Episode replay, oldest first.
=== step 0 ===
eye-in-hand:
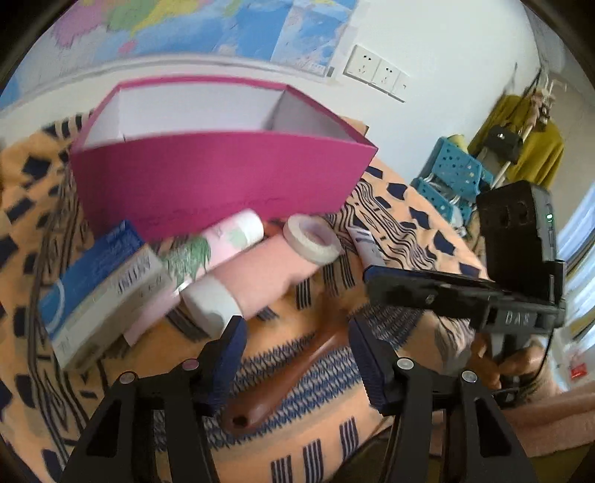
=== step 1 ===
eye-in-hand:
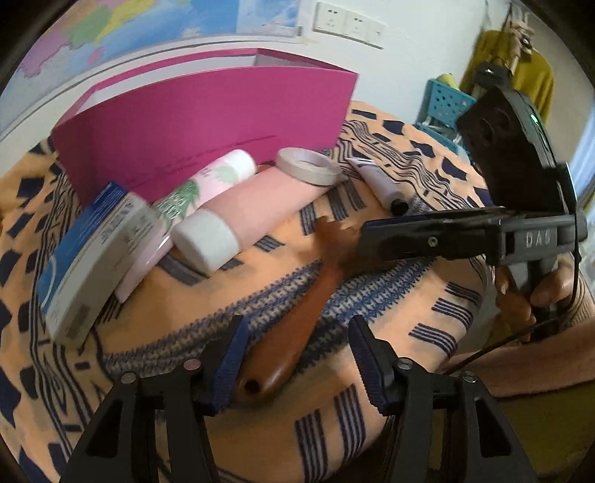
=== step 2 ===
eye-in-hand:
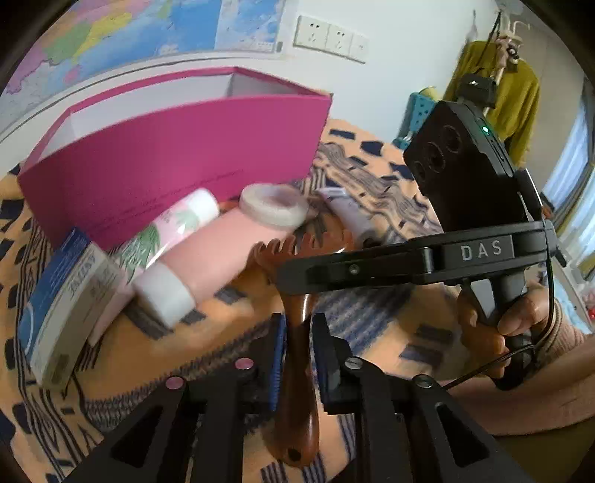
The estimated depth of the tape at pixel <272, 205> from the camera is 0.180 metres.
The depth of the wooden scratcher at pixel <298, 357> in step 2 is 0.107 metres.
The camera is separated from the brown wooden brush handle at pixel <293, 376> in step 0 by 0.144 metres.
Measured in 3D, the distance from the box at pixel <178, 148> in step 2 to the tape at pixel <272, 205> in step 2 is 0.090 metres.
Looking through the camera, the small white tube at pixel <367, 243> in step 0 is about 0.255 metres away.
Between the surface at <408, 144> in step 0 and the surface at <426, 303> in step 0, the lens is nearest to the surface at <426, 303> in step 0.
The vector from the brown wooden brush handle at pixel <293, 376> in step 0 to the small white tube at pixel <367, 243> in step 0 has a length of 0.170 metres.
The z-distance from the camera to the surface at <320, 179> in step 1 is 0.176 metres.
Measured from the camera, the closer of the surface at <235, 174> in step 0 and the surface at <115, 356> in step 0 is the surface at <115, 356> in step 0.
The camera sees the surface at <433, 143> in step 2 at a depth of 0.115 metres.
